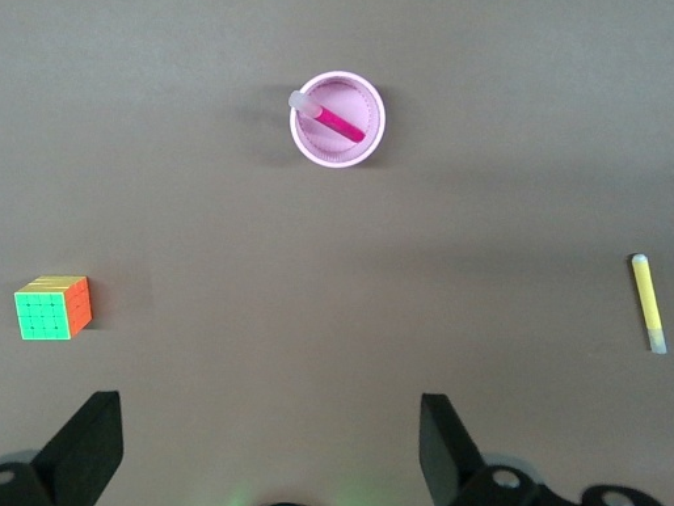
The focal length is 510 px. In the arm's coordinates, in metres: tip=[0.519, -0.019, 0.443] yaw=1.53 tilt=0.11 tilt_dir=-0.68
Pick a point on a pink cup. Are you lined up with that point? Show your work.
Pink cup: pixel (344, 92)
Spot straight below the gripper: (318, 218)
Gap right in the image: about 0.030 m
Gap up in the image: about 0.142 m
Image right, in the arm's axes = (cos(yaw), sin(yaw)) = (cos(1.53), sin(1.53)) = (0.041, 0.999)
Image up, in the arm's axes = (-sin(yaw), cos(yaw)) = (-0.999, 0.041)
Move = gap right * image right + gap up * image up = 0.030 * (0.041, 0.999) + 0.142 * (-0.999, 0.041) = (-0.141, 0.036) m
Target = tip + move = (0.519, -0.019) + (-0.141, 0.036) = (0.378, 0.017) m
Length of the move = sqrt((-0.141)^2 + 0.036^2) = 0.146 m
Lined up (within 0.02 m)? 0.146 >= 0.02, so no
